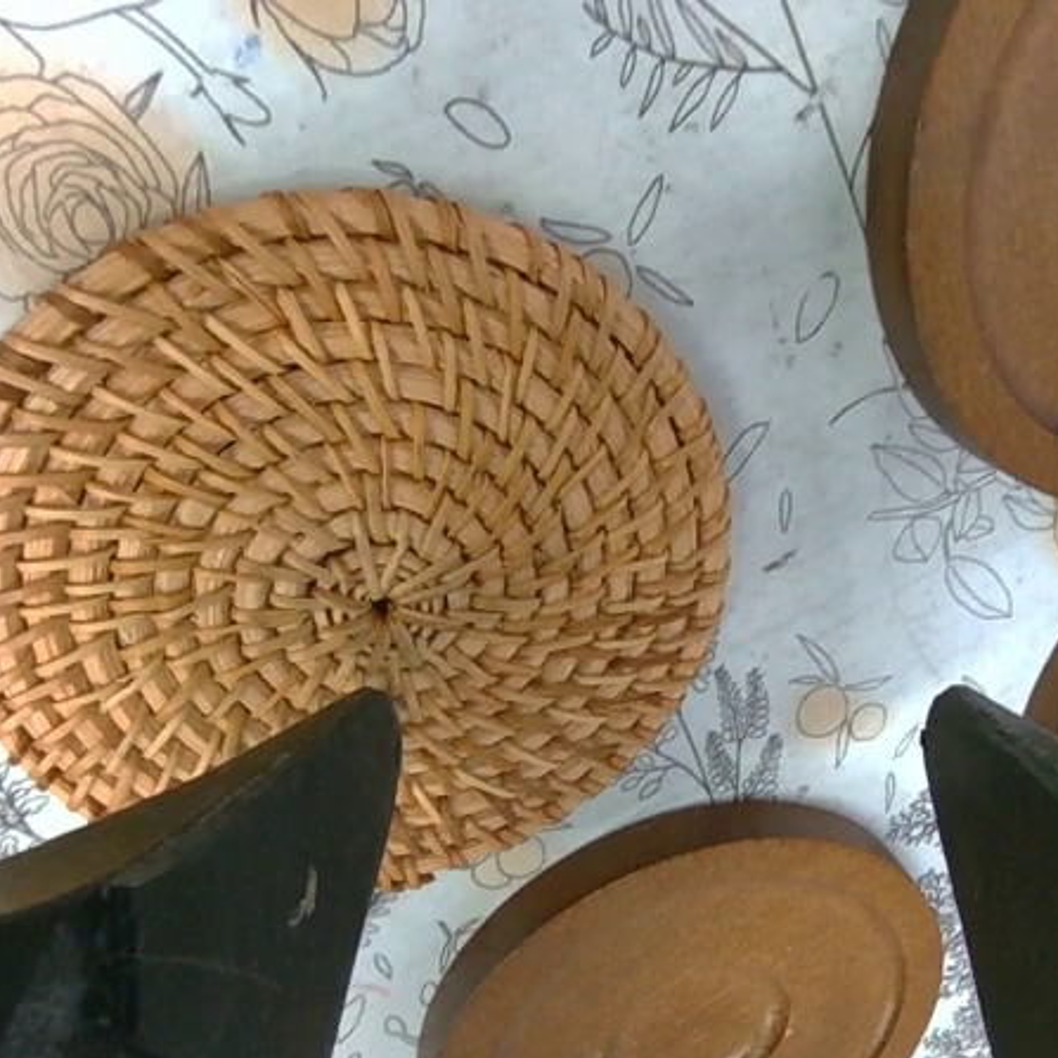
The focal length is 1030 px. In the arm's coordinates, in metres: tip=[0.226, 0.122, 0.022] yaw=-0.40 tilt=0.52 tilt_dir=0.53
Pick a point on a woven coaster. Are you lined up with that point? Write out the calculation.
Woven coaster: at (327, 512)
Going straight down, the gripper lands at: (627, 650)
Error right in the image ≈ -0.041 m
Error up in the image ≈ 0.030 m
Image right, in the arm's axes = (cos(yaw), sin(yaw)) = (cos(-0.40), sin(-0.40)) = (0.921, -0.389)
Image up, in the arm's axes = (-sin(yaw), cos(yaw)) = (0.389, 0.921)
Move = error right * image right + error up * image up = -0.041 * (0.921, -0.389) + 0.030 * (0.389, 0.921) = (-0.026, 0.044) m
Goal = tip + move = (0.226, 0.122) + (-0.026, 0.044) = (0.200, 0.166) m
Length of the move = sqrt((-0.026)^2 + 0.044^2) = 0.051 m
Lined up (within 0.02 m)? 0.051 >= 0.02, so no
